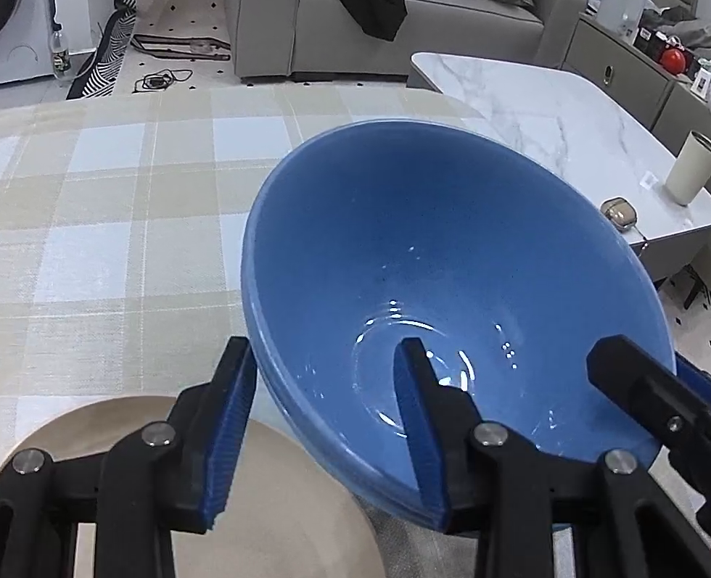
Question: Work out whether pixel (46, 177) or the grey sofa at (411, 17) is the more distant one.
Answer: The grey sofa at (411, 17).

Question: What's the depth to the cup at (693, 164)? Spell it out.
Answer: Eight hundred forty-two millimetres.

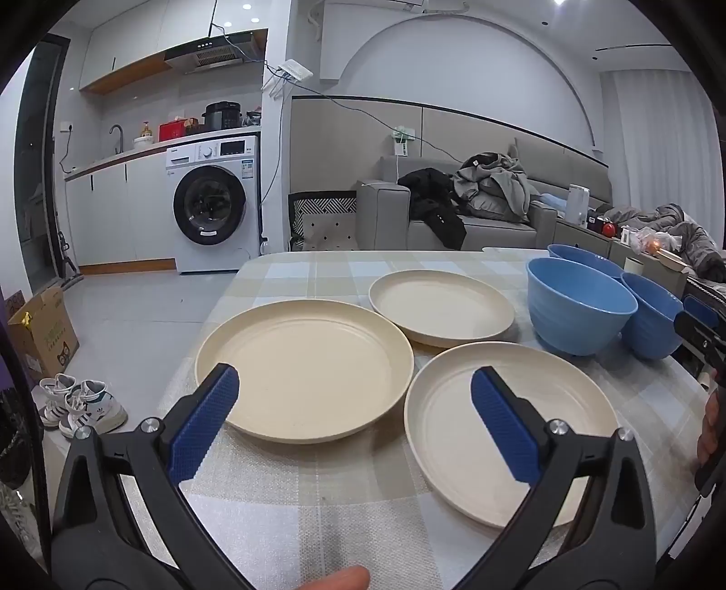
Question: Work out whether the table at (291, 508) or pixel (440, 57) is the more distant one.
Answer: Pixel (440, 57).

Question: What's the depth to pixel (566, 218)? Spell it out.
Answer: One thousand six hundred forty-two millimetres.

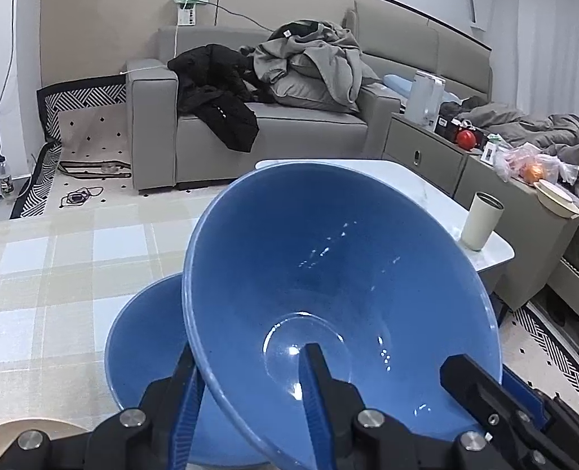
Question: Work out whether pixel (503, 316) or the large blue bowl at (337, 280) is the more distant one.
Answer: Pixel (503, 316).

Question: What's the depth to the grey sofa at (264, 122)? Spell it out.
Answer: One thousand nine hundred fifty-six millimetres.

